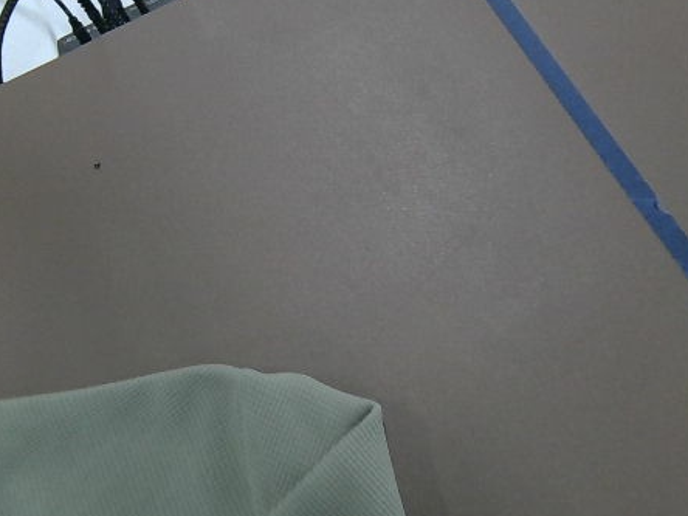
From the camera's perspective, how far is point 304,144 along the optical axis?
1.126 feet

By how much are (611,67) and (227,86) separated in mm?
185

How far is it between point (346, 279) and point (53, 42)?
359mm

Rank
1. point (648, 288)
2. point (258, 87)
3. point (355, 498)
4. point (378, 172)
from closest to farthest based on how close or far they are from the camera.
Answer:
1. point (355, 498)
2. point (648, 288)
3. point (378, 172)
4. point (258, 87)

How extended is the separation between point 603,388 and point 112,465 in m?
0.20

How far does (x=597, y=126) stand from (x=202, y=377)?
20.6 centimetres

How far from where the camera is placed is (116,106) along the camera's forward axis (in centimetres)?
37.1

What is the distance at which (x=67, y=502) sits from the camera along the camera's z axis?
0.948ft

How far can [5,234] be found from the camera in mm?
349

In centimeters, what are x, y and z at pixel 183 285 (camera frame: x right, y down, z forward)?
(-7.2, 1.3, 32.2)

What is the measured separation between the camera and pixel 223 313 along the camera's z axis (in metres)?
0.31

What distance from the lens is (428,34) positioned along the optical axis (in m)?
0.36

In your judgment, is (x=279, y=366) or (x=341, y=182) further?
(x=341, y=182)

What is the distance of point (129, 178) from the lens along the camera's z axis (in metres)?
0.35

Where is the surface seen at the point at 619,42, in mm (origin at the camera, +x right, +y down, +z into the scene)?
(129, -101, 339)

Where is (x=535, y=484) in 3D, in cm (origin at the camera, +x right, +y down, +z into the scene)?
(7.1, 8.4, 26.6)

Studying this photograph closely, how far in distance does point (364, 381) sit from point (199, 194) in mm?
123

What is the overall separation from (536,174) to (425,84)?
7.1 centimetres

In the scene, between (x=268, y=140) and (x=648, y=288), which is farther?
(x=268, y=140)

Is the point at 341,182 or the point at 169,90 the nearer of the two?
the point at 341,182

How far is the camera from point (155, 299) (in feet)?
1.05

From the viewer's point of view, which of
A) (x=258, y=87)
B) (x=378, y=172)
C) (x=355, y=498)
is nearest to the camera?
(x=355, y=498)

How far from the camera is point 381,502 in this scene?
26.5 centimetres
